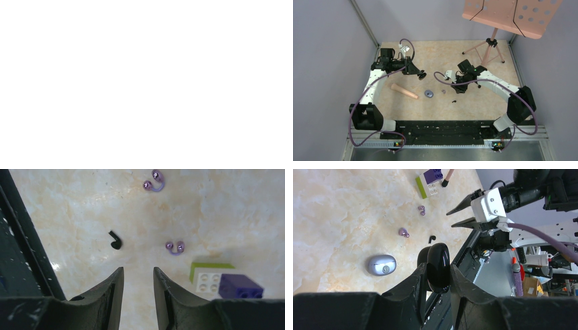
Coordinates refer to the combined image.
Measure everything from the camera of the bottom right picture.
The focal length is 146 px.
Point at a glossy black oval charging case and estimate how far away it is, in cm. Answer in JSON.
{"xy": [438, 254], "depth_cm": 14.2}
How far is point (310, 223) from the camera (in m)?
0.261
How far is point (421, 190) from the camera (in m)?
0.447
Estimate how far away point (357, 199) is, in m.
0.320
